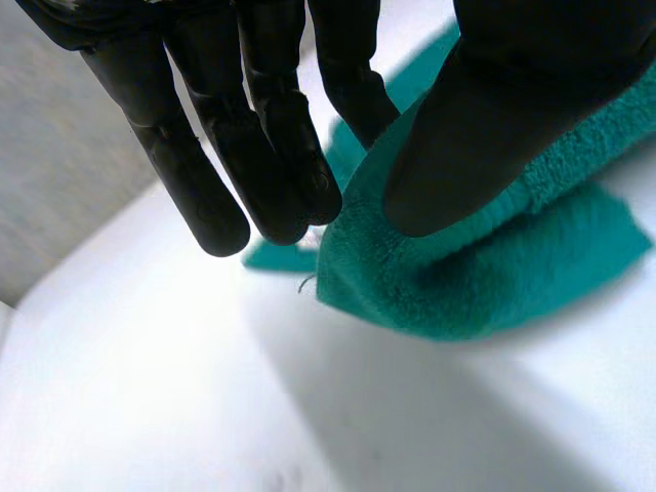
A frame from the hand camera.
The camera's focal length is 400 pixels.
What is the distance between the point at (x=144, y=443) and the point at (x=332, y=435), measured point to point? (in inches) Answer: 5.9 in
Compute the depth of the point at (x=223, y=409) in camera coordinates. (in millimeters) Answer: 257 mm
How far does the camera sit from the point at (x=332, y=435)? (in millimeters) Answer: 205 mm
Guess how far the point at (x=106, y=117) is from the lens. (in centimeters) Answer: 58.3 cm
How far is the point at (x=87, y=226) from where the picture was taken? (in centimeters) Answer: 62.5 cm
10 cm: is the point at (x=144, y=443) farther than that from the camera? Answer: yep
